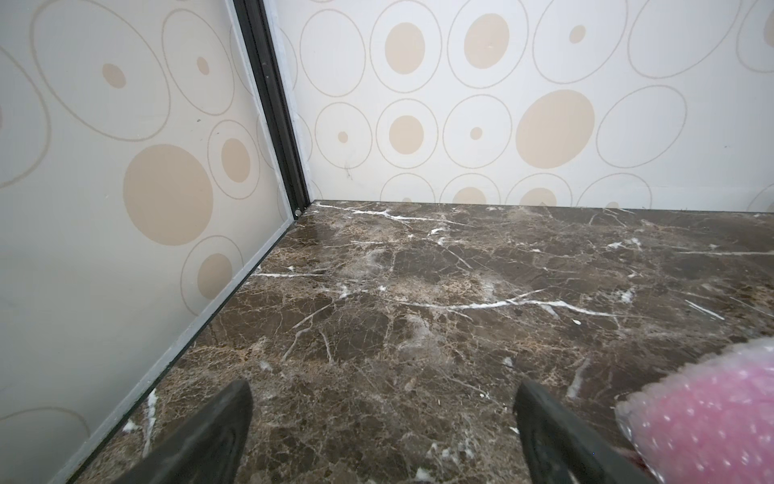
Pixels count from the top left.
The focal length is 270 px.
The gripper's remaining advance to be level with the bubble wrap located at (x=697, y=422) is 1 centimeter.
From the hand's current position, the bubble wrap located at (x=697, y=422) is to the right.
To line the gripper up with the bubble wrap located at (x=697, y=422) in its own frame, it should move 0.140 m to the right and 0.034 m down.
